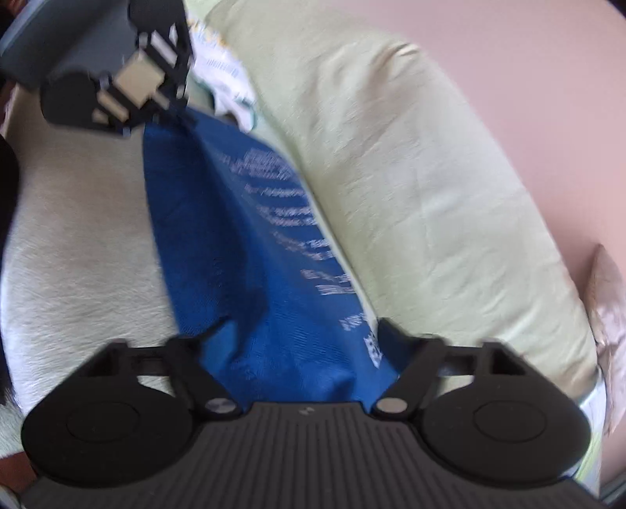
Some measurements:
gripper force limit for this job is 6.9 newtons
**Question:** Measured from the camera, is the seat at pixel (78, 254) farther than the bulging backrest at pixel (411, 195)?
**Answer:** no

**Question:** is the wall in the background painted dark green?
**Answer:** no, the wall is pink.

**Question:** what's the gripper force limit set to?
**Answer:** 6.9 newtons

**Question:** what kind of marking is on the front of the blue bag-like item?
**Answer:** text

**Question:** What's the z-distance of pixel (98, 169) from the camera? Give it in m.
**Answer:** The camera is 0.198 meters from pixel (98, 169).

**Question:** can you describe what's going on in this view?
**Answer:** a blue item with white printing is on a pale, soft piece of furniture, leaning by a big puffy cushion. a white printed item sits just behind it, and there's a pink wall in the background. black gripper parts show at the bottom and in the top left corner.

